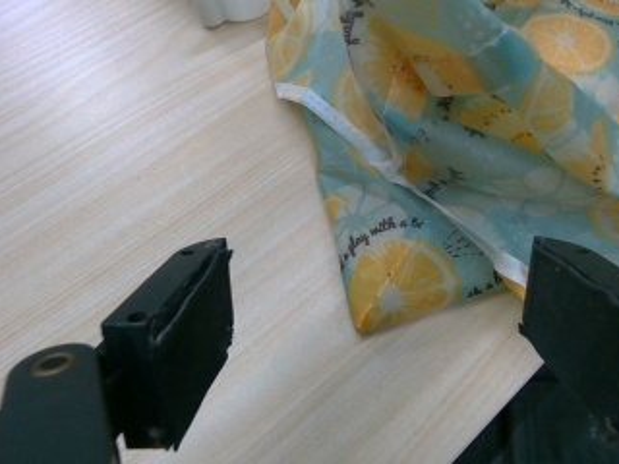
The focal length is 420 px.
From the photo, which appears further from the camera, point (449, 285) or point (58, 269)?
point (58, 269)

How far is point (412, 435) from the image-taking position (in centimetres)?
14.7

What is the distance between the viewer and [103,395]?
0.195 ft

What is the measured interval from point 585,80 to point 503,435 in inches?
6.78

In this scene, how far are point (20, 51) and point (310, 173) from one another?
0.655ft

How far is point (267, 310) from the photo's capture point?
174 millimetres

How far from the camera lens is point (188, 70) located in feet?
0.804

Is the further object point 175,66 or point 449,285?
point 175,66

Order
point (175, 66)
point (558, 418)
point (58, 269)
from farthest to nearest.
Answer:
point (175, 66), point (58, 269), point (558, 418)

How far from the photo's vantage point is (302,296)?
0.577ft

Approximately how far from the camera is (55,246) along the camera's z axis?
0.198 m

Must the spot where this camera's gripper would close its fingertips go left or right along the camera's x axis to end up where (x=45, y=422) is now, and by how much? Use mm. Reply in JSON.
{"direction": "left", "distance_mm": 52}

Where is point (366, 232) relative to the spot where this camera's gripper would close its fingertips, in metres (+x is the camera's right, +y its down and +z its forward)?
(0.005, -0.007, 0.064)

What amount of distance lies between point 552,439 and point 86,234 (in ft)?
0.685

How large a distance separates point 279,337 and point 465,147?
0.332ft

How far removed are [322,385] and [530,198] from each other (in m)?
0.109

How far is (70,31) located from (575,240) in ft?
0.999

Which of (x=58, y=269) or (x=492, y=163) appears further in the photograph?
(x=58, y=269)

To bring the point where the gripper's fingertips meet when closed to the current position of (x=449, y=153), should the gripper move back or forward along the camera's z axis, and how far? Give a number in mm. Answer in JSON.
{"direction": "forward", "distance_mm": 37}

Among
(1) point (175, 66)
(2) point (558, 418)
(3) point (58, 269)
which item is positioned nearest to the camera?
(2) point (558, 418)

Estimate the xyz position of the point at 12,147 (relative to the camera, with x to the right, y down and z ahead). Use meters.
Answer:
(-0.151, -0.043, 0.228)

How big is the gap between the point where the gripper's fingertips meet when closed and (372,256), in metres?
0.058

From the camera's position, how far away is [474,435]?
0.145 meters

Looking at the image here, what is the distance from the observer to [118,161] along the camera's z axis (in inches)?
8.58

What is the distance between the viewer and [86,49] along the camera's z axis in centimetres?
26.1

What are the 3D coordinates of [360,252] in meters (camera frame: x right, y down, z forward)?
(0.021, 0.008, 0.173)

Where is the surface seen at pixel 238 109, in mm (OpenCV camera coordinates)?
(-37, -65, 228)
